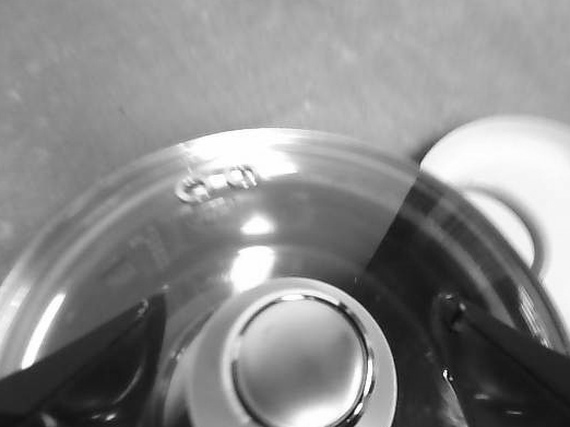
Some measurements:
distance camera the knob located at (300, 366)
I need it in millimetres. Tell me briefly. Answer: Somewhere near 151 millimetres.
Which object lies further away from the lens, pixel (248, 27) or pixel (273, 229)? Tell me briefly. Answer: Farther: pixel (248, 27)
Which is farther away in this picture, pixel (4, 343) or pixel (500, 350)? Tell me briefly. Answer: I think pixel (4, 343).
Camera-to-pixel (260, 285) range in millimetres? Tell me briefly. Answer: Looks like 174 millimetres.
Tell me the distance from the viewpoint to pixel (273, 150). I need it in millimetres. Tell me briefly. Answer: Its depth is about 255 millimetres.
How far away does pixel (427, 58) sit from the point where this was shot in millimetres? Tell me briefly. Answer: 470 millimetres or so.
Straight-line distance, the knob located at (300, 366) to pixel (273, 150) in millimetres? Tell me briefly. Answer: My estimate is 131 millimetres.
